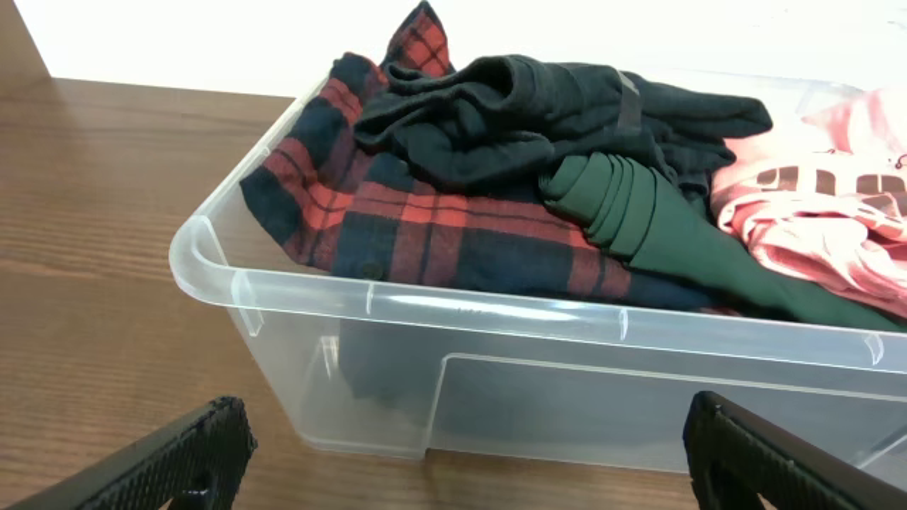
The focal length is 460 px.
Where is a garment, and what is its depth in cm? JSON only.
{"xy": [483, 125], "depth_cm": 20.4}
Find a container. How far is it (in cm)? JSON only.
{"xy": [411, 369], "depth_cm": 18.4}
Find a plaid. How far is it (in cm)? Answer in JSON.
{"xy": [363, 224], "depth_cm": 20.1}
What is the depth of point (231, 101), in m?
0.572
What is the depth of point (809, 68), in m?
0.550
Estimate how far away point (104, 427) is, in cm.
24.2
